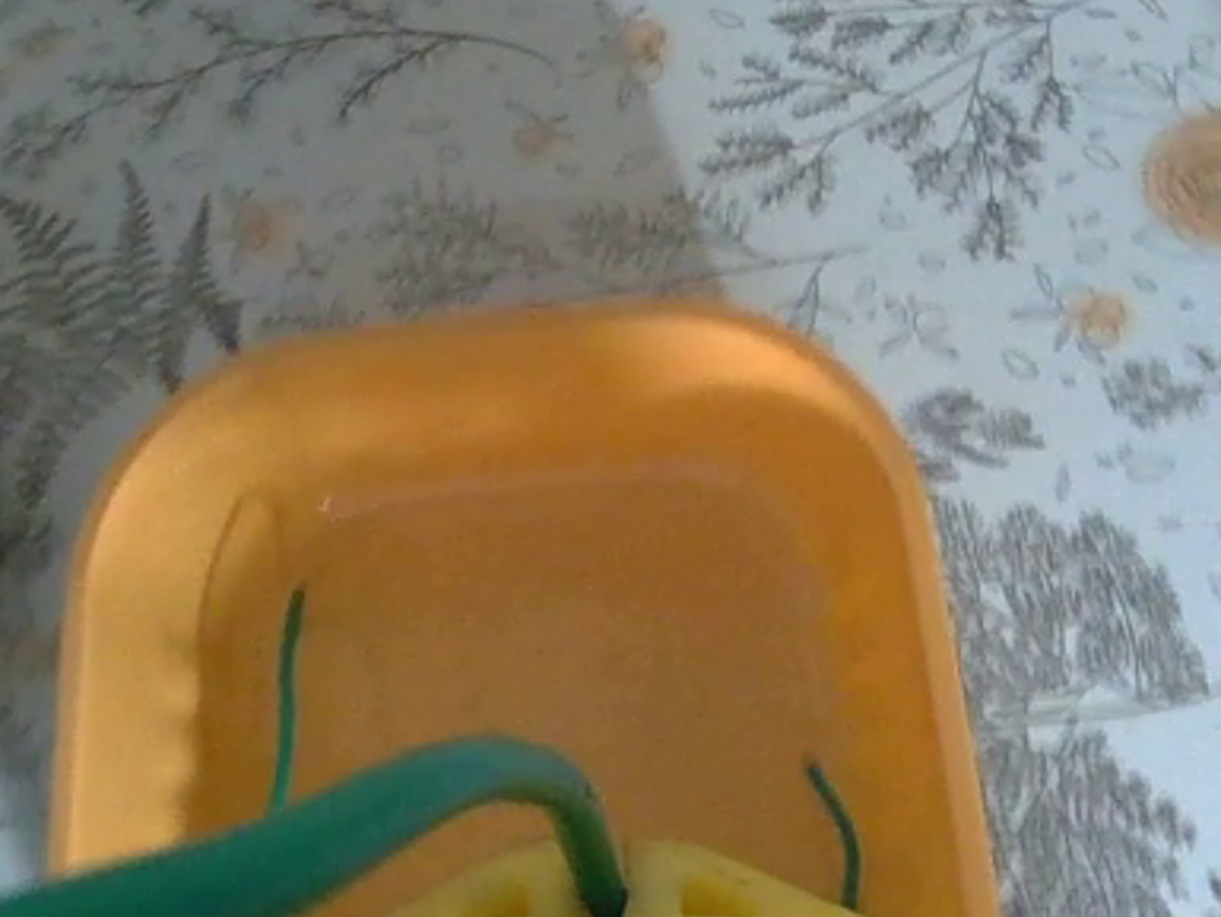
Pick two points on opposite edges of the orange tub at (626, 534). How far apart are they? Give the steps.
Physical size ≈ 16.3 cm
Edge pixels: (81, 556), (951, 650)
Apparent size = √((951 - 81)² + (650 - 556)²) = 875 px
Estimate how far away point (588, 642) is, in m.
0.286
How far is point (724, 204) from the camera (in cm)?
32.4
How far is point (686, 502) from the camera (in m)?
0.290
